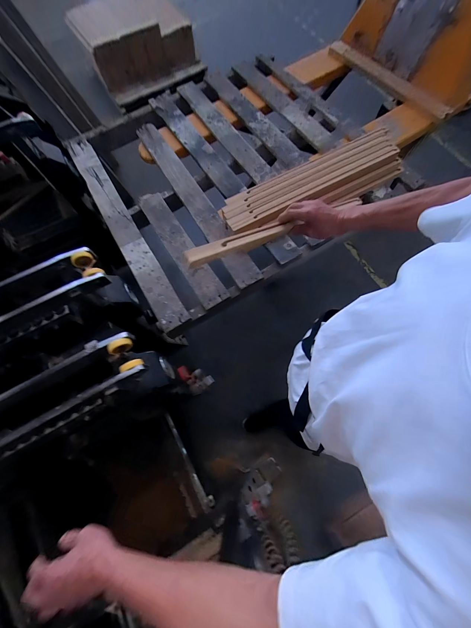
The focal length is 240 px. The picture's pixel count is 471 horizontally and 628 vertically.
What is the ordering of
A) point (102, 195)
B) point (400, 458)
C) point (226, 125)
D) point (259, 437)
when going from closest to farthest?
point (400, 458) < point (102, 195) < point (226, 125) < point (259, 437)

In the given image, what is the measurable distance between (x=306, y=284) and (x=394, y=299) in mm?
1308

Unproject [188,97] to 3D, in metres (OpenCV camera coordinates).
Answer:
(-0.234, -1.069, 1.188)

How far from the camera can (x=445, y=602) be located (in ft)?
0.472

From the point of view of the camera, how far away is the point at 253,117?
112.9 cm

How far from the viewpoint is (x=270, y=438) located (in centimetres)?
131.2

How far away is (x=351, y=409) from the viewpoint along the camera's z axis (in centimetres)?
26.5

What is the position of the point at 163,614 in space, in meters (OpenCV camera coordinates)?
(-0.085, 0.355, 0.285)

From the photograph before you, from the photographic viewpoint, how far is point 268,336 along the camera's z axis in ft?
5.624

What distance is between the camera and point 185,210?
92.6 centimetres

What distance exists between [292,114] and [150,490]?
2.099m

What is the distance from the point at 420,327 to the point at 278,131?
3.842 ft

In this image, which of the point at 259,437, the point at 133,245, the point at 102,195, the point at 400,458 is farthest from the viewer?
the point at 259,437

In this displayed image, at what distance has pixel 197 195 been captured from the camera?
92.3 centimetres

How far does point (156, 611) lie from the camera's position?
0.953 feet

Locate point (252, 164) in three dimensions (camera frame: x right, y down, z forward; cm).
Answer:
(6.8, -60.4, 97.4)

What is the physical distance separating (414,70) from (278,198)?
0.934 metres

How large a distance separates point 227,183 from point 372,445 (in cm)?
98.1

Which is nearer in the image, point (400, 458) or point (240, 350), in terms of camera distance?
point (400, 458)

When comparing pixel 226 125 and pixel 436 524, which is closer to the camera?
pixel 436 524

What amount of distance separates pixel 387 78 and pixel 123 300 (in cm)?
151.6

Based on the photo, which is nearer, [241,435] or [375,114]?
[241,435]

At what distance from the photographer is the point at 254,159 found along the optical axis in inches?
38.78
